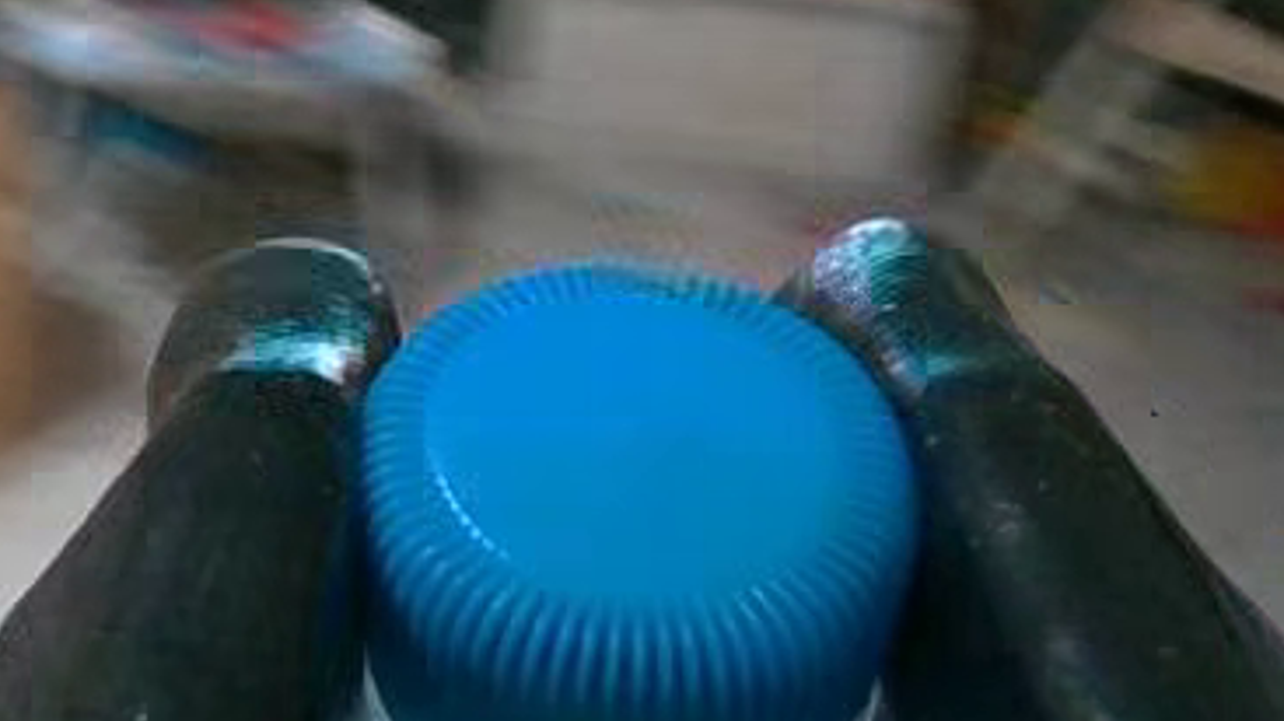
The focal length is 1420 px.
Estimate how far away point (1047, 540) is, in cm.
6.7
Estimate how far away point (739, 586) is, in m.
0.067
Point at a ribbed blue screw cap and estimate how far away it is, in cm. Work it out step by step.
Location: (635, 558)
Endpoints: (369, 561), (911, 561)
Size in pixels = 911 - 369 = 542 px
Actual size: about 2.7 cm
Depth = focal length * actual size / size in pixels = 1420 * 2.7 / 542 = 7.1 cm
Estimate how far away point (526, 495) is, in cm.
6.9
